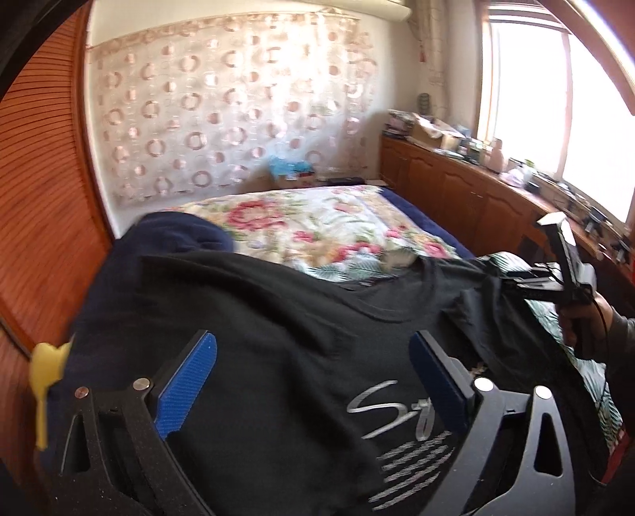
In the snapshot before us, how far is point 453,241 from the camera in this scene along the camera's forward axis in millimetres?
916

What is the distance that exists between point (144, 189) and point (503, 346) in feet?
6.694

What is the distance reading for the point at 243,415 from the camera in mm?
117

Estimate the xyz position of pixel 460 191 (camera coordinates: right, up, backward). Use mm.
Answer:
(919, 471, -1260)

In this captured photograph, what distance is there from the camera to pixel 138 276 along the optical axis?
0.163m

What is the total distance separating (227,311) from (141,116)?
5.980ft

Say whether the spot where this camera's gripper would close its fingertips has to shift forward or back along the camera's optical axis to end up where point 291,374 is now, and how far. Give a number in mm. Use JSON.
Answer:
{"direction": "forward", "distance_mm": 23}

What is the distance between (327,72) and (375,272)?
159.3 cm

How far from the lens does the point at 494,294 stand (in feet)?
0.896

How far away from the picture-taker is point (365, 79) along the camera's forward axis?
4.823 ft

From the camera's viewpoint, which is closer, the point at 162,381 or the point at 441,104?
the point at 162,381

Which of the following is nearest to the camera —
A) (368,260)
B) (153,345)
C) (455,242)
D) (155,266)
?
(153,345)

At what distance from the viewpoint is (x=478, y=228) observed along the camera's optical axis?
119.2cm

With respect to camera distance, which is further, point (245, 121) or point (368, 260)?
point (245, 121)

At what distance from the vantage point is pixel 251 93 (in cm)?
135.1

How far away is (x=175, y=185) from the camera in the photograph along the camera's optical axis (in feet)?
5.046

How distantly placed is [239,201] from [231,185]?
68.5 cm

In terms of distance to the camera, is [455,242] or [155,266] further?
[455,242]

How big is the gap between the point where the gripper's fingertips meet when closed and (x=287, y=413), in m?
0.059

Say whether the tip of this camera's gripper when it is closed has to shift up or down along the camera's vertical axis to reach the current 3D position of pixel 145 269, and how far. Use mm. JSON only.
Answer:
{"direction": "up", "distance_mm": 33}

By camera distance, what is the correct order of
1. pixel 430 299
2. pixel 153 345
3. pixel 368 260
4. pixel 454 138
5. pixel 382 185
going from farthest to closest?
pixel 382 185 > pixel 454 138 > pixel 368 260 > pixel 430 299 > pixel 153 345

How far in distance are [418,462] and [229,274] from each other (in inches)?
8.42

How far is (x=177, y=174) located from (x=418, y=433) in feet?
6.227

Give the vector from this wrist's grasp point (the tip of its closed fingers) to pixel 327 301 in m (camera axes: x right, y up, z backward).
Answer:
(0.015, 0.003, -0.098)

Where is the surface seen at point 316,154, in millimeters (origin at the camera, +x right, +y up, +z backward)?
(41, 879, -1770)

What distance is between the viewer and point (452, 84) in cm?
125.8

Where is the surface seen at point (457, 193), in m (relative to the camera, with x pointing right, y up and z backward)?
(0.909, 0.464, -1.286)
